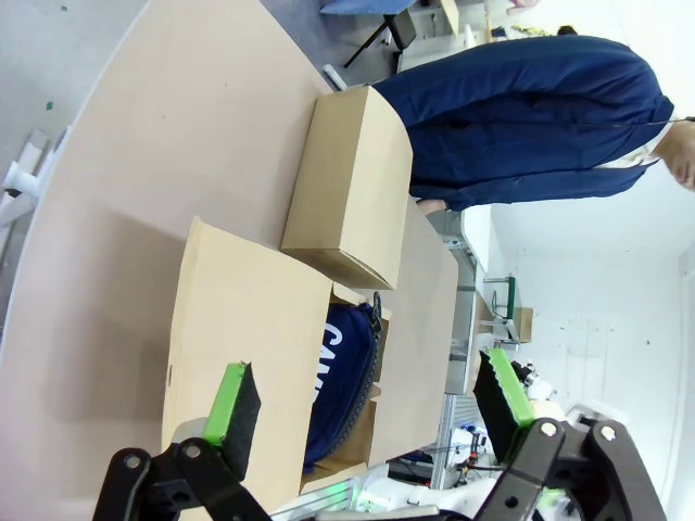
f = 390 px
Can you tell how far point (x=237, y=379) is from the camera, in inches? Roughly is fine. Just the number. 5
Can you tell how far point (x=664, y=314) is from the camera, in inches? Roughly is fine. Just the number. 110
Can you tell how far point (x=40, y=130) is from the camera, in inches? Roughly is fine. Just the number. 33
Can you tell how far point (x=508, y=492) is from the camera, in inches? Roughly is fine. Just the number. 3
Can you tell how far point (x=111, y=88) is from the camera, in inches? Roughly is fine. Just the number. 11
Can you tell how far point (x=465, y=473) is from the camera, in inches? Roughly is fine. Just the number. 87
